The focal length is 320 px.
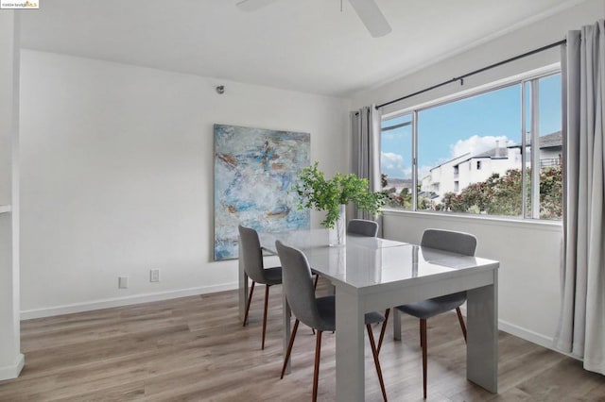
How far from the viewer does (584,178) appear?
2.11 meters

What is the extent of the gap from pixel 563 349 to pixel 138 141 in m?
4.04

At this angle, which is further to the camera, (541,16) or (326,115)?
(326,115)

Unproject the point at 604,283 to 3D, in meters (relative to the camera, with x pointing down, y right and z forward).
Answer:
(0.53, 1.92, 2.05)

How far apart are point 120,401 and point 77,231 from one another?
1.94 m

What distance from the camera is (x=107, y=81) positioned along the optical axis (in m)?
3.22

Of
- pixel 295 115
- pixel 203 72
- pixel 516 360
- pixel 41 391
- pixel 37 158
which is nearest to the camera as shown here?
pixel 41 391

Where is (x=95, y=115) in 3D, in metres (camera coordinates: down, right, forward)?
(-0.84, -2.04, 3.17)

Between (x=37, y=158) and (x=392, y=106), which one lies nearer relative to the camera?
(x=37, y=158)

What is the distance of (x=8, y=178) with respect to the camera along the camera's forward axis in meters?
2.06

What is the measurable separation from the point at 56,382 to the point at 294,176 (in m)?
2.93

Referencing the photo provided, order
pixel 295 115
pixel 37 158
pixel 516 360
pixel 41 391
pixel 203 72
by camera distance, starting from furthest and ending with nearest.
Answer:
pixel 295 115 → pixel 203 72 → pixel 37 158 → pixel 516 360 → pixel 41 391

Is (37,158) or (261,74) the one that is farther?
(261,74)

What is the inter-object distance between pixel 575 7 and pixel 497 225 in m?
1.66

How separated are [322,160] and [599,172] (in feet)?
9.49

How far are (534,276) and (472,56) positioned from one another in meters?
1.98

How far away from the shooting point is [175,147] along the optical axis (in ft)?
11.6

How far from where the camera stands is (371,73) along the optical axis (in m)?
3.63

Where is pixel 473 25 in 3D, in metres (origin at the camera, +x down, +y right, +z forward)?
(-1.40, 1.36, 2.58)

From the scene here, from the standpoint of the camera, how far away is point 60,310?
3.05 metres

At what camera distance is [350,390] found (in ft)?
4.65

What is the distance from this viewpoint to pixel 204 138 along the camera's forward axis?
3676 mm

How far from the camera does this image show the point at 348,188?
228 centimetres
